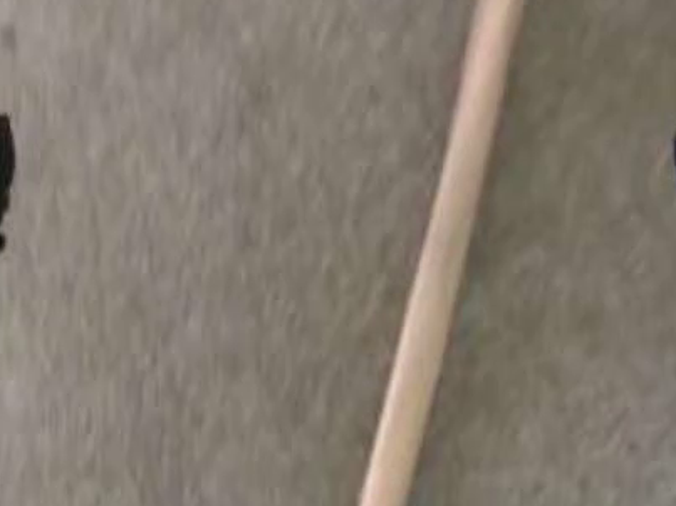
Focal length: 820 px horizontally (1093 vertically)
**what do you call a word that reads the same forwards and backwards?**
a palindrome

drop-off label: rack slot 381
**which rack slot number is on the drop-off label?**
381

**Camera-to-surface at (502, 384) range, in mm? Reply in plain English.**
233 mm or so.

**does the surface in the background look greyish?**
yes, it does

**The surface at (88, 381) closer than 200 mm to the lens? Return a boolean.**
False

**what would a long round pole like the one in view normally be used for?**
as a handle or rod

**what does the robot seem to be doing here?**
It may be moving in to pick up the long thin item below it.

**What is the depth value of the wooden stick @ (458, 203), in mm? Reply in plain English.**
236 mm or so.

